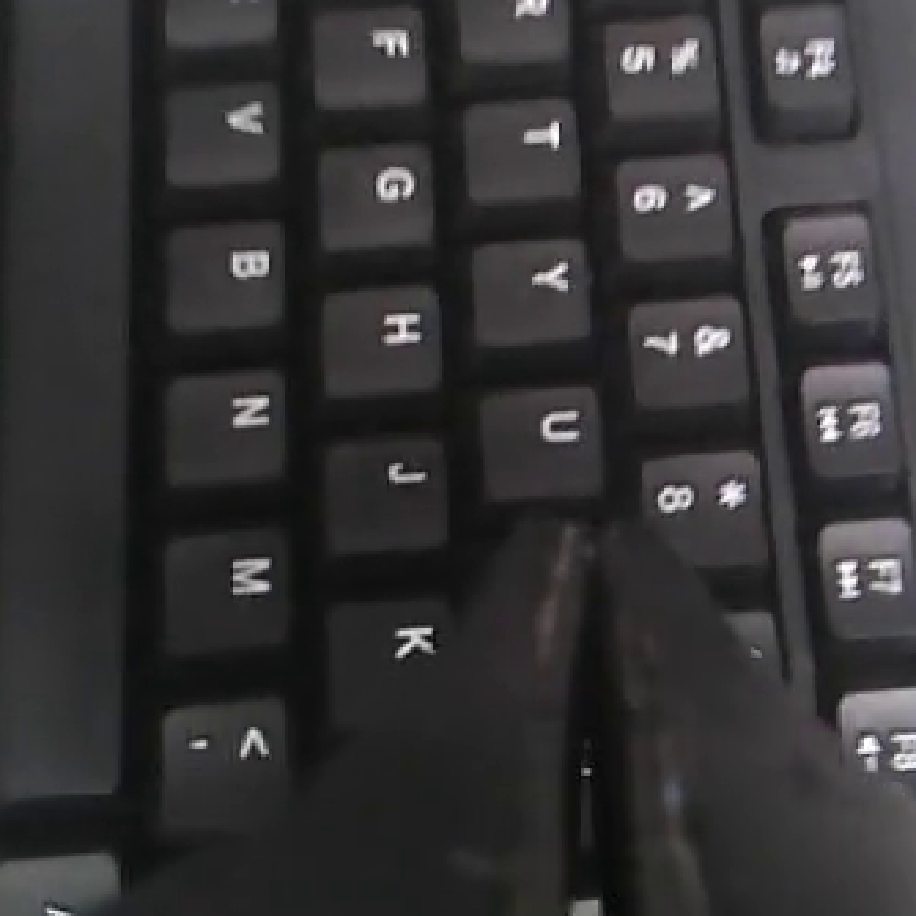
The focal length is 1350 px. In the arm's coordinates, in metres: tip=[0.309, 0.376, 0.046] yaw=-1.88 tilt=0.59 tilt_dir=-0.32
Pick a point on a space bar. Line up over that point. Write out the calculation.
Space bar: at (56, 582)
Spot straight below the gripper: (576, 675)
Error right in the picture ≈ -0.062 m
Error up in the picture ≈ 0.010 m
Picture right, in the arm's axes = (cos(yaw), sin(yaw)) = (cos(-1.88), sin(-1.88)) = (-0.304, -0.953)
Picture up, in the arm's axes = (-sin(yaw), cos(yaw)) = (0.953, -0.304)
Move = error right * picture right + error up * picture up = -0.062 * (-0.304, -0.953) + 0.010 * (0.953, -0.304) = (0.028, 0.056) m
Goal = tip + move = (0.309, 0.376) + (0.028, 0.056) = (0.337, 0.432) m
Length of the move = sqrt(0.028^2 + 0.056^2) = 0.063 m
Lined up before the move (within 0.02 m)? 0.063 >= 0.02, so no
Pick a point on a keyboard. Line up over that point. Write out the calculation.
Keyboard: at (407, 143)
Spot straight below the gripper: (576, 675)
Error right in the picture ≈ -0.022 m
Error up in the picture ≈ 0.066 m
Picture right, in the arm's axes = (cos(yaw), sin(yaw)) = (cos(-1.88), sin(-1.88)) = (-0.304, -0.953)
Picture up, in the arm's axes = (-sin(yaw), cos(yaw)) = (0.953, -0.304)
Move = error right * picture right + error up * picture up = -0.022 * (-0.304, -0.953) + 0.066 * (0.953, -0.304) = (0.070, 0.001) m
Goal = tip + move = (0.309, 0.376) + (0.070, 0.001) = (0.379, 0.377) m
Length of the move = sqrt(0.070^2 + 0.001^2) = 0.070 m
Lined up before the move (within 0.02 m)? 0.070 >= 0.02, so no
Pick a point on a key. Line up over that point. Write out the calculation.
Key: at (226, 750)
Spot straight below the gripper: (576, 675)
Error right in the picture ≈ -0.040 m
Error up in the picture ≈ -0.009 m
Picture right, in the arm's axes = (cos(yaw), sin(yaw)) = (cos(-1.88), sin(-1.88)) = (-0.304, -0.953)
Picture up, in the arm's axes = (-sin(yaw), cos(yaw)) = (0.953, -0.304)
Move = error right * picture right + error up * picture up = -0.040 * (-0.304, -0.953) + (-0.009) * (0.953, -0.304) = (0.004, 0.041) m
Goal = tip + move = (0.309, 0.376) + (0.004, 0.041) = (0.313, 0.417) m
Length of the move = sqrt(0.004^2 + 0.041^2) = 0.041 m
Lined up before the move (within 0.02 m)? 0.041 >= 0.02, so no
